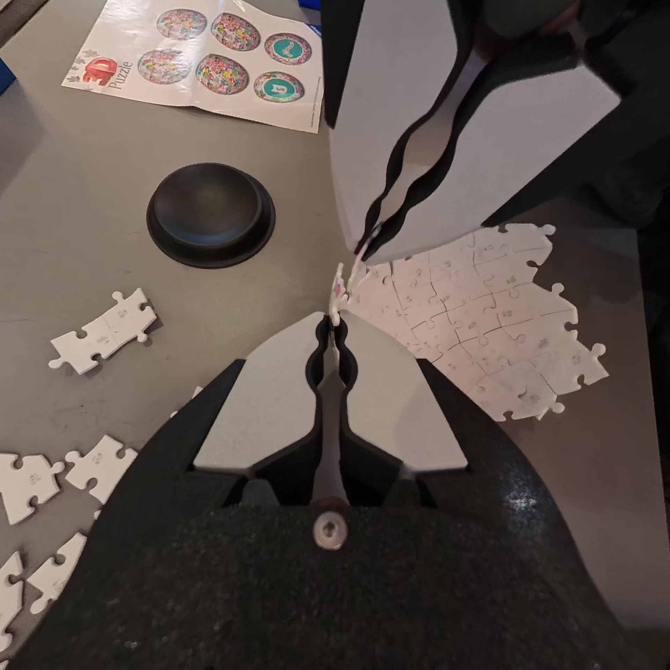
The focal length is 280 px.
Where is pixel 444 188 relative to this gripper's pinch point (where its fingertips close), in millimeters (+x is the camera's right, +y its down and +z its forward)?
(37, -38, -52)

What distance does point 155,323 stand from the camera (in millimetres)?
185

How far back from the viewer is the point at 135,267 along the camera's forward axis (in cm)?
19.4

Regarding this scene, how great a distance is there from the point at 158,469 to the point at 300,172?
0.240 meters

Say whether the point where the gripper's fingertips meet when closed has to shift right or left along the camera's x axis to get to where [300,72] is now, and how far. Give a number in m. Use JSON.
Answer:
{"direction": "left", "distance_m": 0.032}

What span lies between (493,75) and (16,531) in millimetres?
273

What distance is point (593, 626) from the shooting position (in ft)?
0.137

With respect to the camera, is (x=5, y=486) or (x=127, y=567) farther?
(x=5, y=486)

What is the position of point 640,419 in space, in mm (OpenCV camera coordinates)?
(228, 63, 209)

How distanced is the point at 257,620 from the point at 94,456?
0.173m

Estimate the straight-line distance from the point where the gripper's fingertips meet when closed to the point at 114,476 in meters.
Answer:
0.150

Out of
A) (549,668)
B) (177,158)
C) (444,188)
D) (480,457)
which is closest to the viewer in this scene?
(549,668)

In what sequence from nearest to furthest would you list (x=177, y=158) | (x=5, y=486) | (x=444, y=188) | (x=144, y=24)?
(x=444, y=188)
(x=5, y=486)
(x=177, y=158)
(x=144, y=24)

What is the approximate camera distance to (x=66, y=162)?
0.210 metres

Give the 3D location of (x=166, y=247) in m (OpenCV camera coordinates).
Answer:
(-0.117, -0.061, 0.196)

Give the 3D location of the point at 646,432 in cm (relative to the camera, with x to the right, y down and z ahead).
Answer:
(23.0, 7.2, 20.7)

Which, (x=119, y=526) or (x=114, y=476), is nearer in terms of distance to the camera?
(x=119, y=526)

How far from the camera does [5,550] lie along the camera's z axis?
0.468 feet

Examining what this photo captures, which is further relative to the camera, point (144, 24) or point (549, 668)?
point (144, 24)

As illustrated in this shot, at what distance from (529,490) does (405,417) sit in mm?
29

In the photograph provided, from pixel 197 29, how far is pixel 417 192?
0.329 m

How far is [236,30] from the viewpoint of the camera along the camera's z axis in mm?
270

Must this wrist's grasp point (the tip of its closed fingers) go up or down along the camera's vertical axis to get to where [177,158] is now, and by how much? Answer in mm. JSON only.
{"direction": "up", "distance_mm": 131}

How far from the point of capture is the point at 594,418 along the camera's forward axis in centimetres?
20.5

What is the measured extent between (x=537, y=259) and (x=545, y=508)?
5.68 inches

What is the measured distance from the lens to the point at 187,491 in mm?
58

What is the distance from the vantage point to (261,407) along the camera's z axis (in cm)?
7.7
